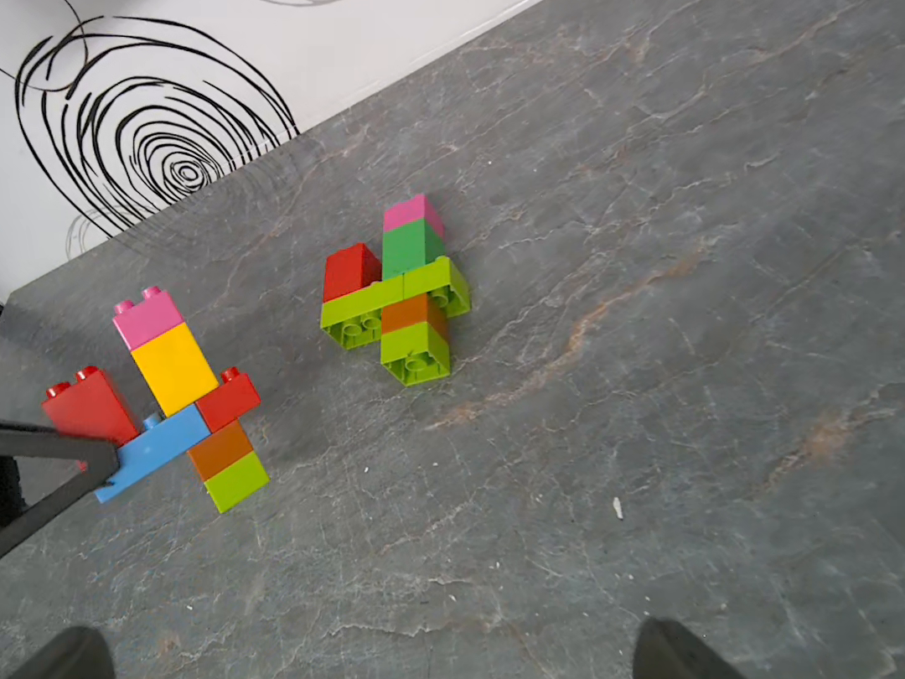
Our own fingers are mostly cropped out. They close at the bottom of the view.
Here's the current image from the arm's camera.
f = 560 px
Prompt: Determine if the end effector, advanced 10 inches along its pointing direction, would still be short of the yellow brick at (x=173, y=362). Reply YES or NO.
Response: NO

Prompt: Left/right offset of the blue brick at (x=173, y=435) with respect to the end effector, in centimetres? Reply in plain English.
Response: The lateral shift required before the jaws line up with the blue brick at (x=173, y=435) is 10.7 centimetres to the left.

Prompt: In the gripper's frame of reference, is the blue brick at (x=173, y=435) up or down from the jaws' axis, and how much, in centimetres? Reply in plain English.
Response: The TCP, moving up or down in the end effector's frame to center on the blue brick at (x=173, y=435), needs to go 9.2 centimetres down.

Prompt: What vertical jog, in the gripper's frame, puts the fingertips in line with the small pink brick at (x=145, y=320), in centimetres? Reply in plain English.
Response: The gripper's vertical error to the small pink brick at (x=145, y=320), expressed in its own frame, is 4.4 centimetres down.

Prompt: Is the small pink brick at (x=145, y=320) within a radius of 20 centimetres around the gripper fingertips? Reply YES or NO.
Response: NO

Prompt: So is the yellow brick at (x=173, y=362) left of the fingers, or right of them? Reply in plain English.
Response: To grasp the yellow brick at (x=173, y=362), the jaws have to slide left.

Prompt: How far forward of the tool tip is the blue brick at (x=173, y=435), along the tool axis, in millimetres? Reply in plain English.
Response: For the fingertips to be even with the blue brick at (x=173, y=435), the arm must advance 180 millimetres.

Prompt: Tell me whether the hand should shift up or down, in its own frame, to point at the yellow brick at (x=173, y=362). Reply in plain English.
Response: In gripper coordinates, pointing straight at the yellow brick at (x=173, y=362) requires the gripper to move down.

